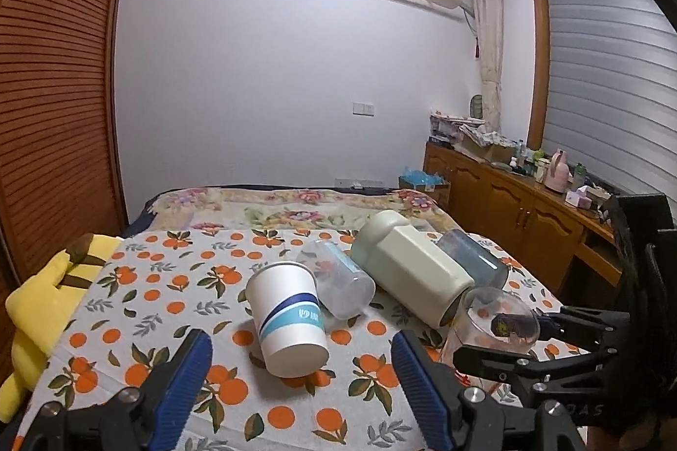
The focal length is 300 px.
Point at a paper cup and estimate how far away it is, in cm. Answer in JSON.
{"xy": [282, 291], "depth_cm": 24.9}
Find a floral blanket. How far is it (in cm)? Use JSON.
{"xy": [301, 209], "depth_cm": 128.0}
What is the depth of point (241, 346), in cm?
26.6
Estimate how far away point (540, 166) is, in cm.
134.1
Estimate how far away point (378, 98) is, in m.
2.02
